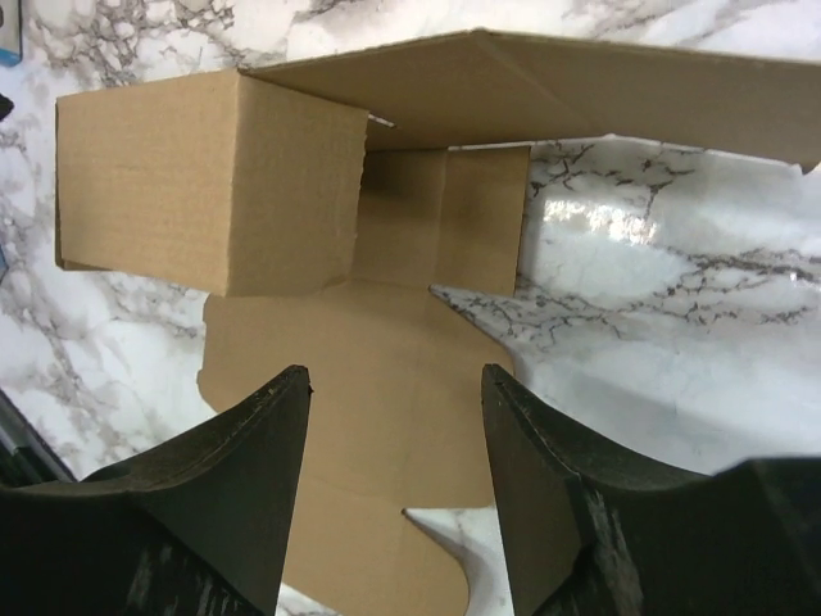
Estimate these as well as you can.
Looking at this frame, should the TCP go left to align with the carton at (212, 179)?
yes
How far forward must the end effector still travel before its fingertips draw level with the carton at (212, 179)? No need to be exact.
3 cm
